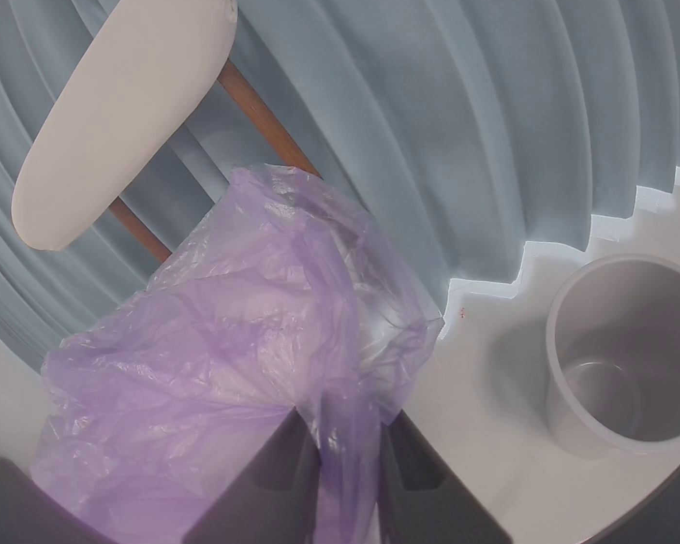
Of pixel x=173, y=159 and pixel x=473, y=140, the one farther from the camera is pixel x=173, y=159.
Looking through the camera, pixel x=500, y=194 is about 14.9 inches away.
From where the picture was taken, pixel x=393, y=76 is about 13.0 inches away.
The scene depth at pixel x=461, y=245 is 20.2 inches.
The estimated depth of pixel x=371, y=178 from the camera is 14.3 inches.
The depth of pixel x=502, y=438 is 13.2 inches.
